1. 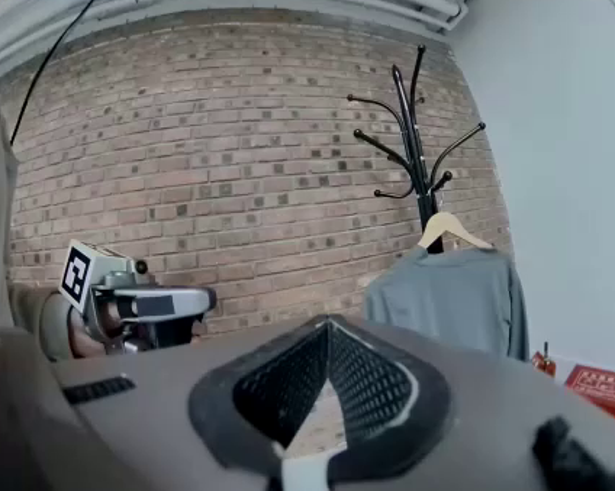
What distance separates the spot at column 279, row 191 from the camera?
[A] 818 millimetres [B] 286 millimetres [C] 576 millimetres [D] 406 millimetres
A
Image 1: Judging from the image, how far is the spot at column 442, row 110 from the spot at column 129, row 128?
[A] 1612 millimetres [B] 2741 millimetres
A
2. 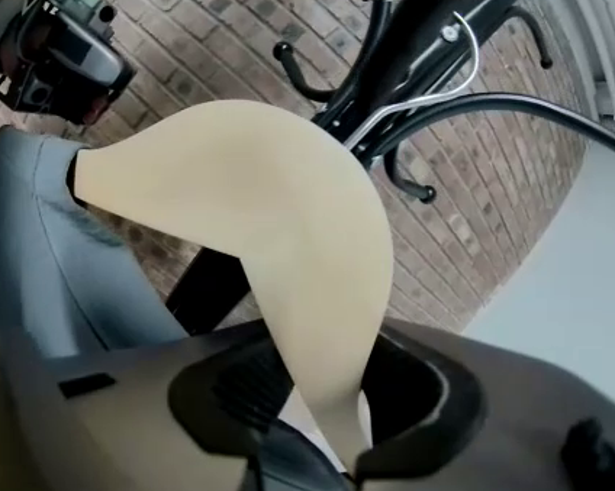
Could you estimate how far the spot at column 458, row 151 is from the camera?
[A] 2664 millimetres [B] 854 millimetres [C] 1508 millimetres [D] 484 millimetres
D
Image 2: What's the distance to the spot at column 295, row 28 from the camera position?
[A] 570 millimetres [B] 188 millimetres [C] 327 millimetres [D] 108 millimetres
C
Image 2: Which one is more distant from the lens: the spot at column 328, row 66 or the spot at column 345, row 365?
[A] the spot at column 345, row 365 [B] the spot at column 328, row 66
B
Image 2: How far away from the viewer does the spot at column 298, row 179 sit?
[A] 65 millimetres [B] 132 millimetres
A
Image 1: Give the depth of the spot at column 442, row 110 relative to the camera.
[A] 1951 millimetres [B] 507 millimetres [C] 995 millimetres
C
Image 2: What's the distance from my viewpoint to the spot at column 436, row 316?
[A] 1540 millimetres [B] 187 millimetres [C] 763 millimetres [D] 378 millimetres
C
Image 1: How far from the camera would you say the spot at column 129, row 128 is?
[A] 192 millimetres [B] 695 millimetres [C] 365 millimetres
B
